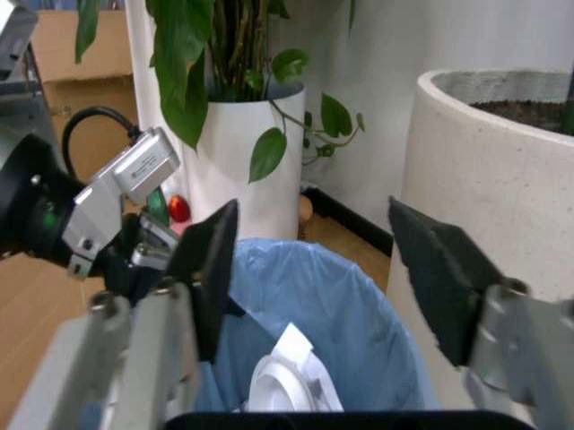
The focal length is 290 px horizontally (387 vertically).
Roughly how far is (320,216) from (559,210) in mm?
985

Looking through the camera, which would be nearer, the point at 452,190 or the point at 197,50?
the point at 452,190

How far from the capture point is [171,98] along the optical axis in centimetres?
61.2

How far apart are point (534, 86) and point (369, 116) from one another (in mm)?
518

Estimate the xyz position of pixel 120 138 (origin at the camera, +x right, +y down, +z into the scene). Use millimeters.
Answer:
(-675, -245, 1176)

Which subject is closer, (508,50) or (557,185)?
(557,185)

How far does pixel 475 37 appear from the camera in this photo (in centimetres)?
66.7

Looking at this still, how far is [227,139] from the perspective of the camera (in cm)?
70.7

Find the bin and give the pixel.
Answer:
(305,305)

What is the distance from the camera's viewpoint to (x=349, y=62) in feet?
3.12

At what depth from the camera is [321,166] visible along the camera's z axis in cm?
115.9

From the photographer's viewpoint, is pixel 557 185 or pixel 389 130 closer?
pixel 557 185

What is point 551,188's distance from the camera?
197 mm

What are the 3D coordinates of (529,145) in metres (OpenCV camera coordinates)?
(0.176, -0.039, 0.205)

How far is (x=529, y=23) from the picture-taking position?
1.936ft

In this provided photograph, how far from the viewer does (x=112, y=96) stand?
3.672ft

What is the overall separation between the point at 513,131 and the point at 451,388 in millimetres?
198

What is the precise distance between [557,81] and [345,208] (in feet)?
2.31
